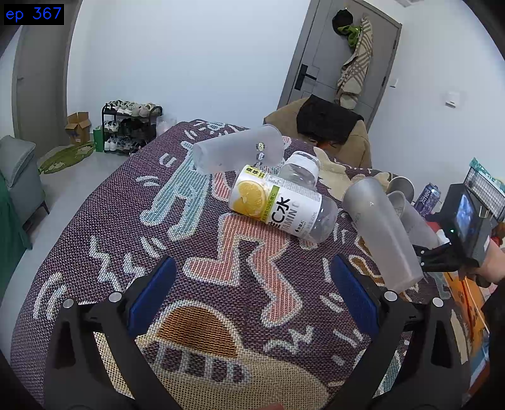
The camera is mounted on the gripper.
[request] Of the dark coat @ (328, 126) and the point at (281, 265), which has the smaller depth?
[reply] The point at (281, 265), by the look of it.
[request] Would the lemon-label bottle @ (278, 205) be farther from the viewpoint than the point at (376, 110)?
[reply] No
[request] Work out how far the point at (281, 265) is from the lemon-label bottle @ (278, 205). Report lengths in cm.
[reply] Roughly 6.9 cm in a straight line.
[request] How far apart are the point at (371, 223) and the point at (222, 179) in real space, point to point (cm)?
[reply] The distance is about 24.9 cm.
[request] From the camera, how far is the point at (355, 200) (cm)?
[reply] About 28.7 cm from the camera.
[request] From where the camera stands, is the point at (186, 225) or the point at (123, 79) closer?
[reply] That's the point at (186, 225).
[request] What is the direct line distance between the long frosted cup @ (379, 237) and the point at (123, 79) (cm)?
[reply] That's roughly 221.4 cm.
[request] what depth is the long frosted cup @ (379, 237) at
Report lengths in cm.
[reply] 23.7 cm, roughly.
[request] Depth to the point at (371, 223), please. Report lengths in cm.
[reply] It's 25.4 cm away.
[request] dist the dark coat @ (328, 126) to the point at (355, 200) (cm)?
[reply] ~71.5 cm
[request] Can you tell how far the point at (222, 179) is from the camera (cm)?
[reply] 32.0 cm from the camera.
